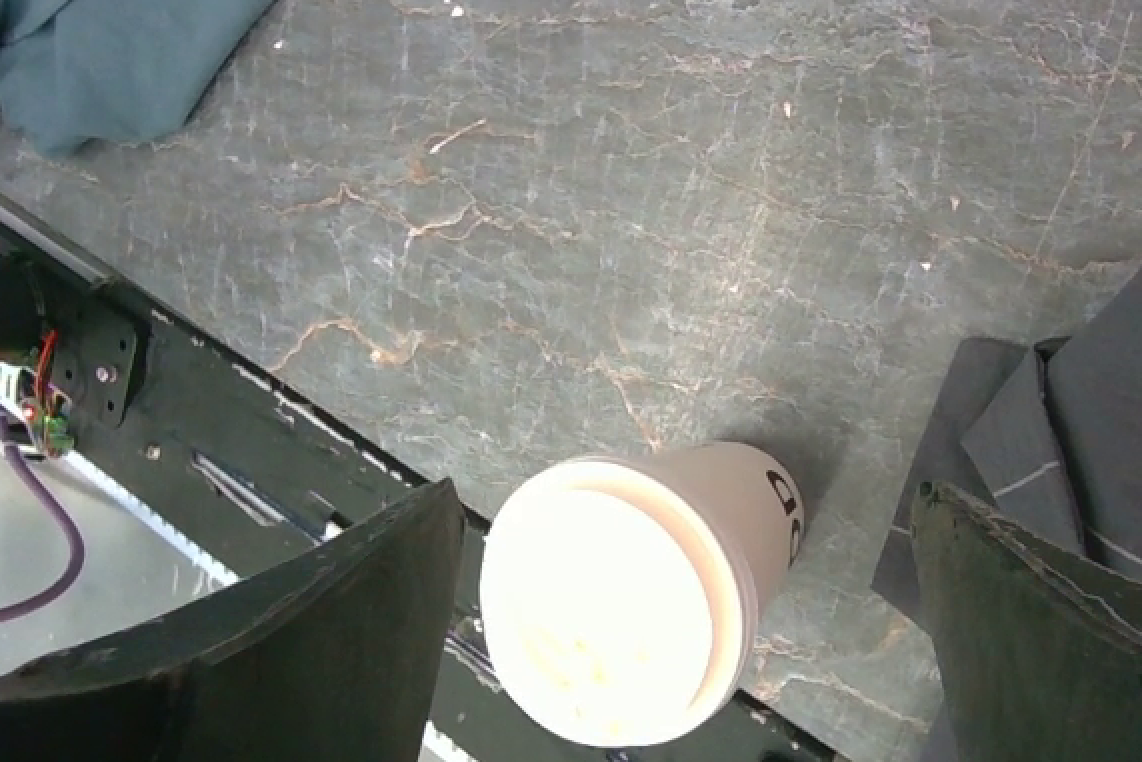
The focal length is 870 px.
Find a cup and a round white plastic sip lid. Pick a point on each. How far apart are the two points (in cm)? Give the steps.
Cup: pixel (643, 545), depth ≈ 24.3 cm
Round white plastic sip lid: pixel (595, 601), depth ≈ 25.4 cm
Offset in the image plane ≈ 2.4 cm
Depth offset = 25.4 - 24.3 = 1.1 cm
Distance = √(offset in the image plane² + depth offset²) = √(2.4² + 1.1²) = 2.6 cm
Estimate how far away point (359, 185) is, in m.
0.418
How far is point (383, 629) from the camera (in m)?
0.111
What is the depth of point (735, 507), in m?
0.272
